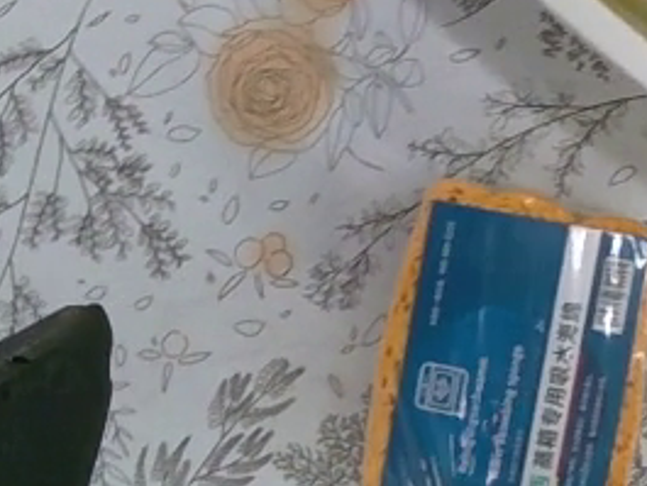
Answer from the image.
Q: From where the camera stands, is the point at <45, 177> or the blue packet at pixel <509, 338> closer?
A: the blue packet at pixel <509, 338>
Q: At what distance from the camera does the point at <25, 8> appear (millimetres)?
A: about 334 millimetres
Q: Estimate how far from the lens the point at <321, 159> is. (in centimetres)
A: about 32 centimetres
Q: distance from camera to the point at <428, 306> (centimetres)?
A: about 29 centimetres
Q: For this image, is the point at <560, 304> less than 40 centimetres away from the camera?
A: yes
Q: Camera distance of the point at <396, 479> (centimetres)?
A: about 29 centimetres
